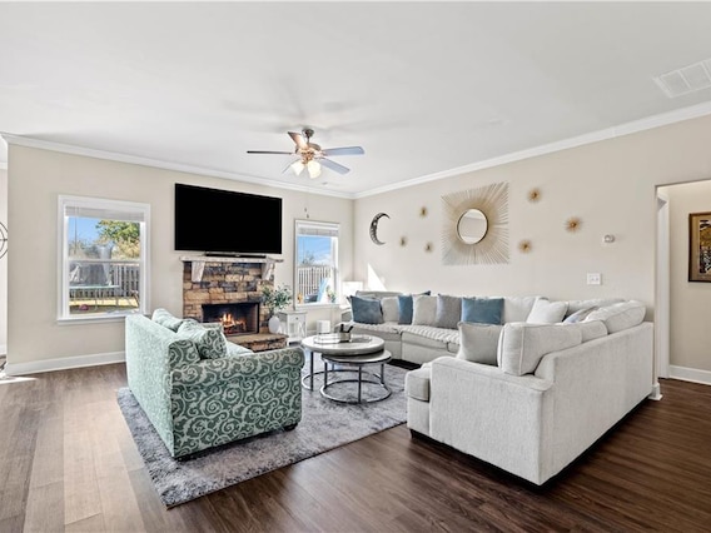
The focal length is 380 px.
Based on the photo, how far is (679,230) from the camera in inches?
179

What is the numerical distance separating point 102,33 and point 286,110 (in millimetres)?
1511

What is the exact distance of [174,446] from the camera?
2.47 m

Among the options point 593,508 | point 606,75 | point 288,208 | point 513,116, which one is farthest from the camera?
point 288,208

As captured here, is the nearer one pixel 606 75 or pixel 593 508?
pixel 593 508

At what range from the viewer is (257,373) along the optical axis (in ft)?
9.07

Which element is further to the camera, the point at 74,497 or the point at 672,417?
the point at 672,417

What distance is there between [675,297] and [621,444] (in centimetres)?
274

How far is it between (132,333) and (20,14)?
2528 mm

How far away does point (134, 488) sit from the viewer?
2.25 metres

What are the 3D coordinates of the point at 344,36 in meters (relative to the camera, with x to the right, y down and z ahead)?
(-0.07, -1.51, 2.50)

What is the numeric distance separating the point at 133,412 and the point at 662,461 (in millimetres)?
4157

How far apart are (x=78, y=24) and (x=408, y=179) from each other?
15.7 ft

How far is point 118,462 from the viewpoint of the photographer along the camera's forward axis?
256cm

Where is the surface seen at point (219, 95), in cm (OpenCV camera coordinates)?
(-120, -151, 336)

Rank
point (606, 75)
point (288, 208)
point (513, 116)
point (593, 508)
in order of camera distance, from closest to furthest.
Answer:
point (593, 508) → point (606, 75) → point (513, 116) → point (288, 208)

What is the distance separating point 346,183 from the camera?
21.9 feet

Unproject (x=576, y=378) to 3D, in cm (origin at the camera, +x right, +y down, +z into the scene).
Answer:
(142, 72, 242)

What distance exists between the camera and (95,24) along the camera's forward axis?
2.39m

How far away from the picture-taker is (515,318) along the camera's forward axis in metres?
4.61

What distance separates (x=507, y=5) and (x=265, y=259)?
4898mm

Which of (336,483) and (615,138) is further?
(615,138)

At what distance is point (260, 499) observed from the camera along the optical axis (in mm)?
2147
